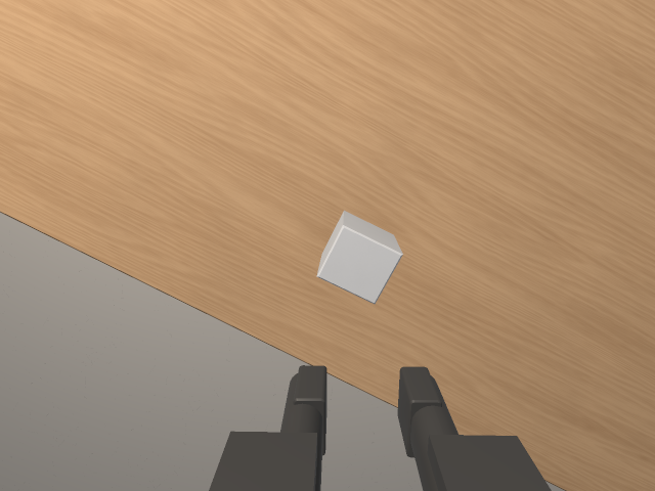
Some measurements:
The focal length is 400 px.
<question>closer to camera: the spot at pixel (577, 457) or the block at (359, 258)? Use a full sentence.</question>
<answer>Depth-wise, of the spot at pixel (577, 457) and the block at (359, 258), the nearer is the block at (359, 258).</answer>
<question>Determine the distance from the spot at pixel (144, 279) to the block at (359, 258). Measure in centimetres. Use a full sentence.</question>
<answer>As the crow flies, the spot at pixel (144, 279) to the block at (359, 258) is 16.1 centimetres.</answer>
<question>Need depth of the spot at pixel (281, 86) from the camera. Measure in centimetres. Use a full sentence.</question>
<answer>Looking through the camera, the spot at pixel (281, 86) is about 24.4 centimetres away.</answer>
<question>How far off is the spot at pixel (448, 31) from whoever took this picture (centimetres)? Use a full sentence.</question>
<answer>Along the camera's viewing axis, the spot at pixel (448, 31) is 23.2 centimetres out.</answer>
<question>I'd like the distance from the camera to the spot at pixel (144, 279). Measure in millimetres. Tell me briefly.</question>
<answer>The depth of the spot at pixel (144, 279) is 282 millimetres.</answer>
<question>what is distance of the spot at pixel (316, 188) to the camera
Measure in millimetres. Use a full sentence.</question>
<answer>The z-distance from the camera to the spot at pixel (316, 188) is 259 millimetres.</answer>
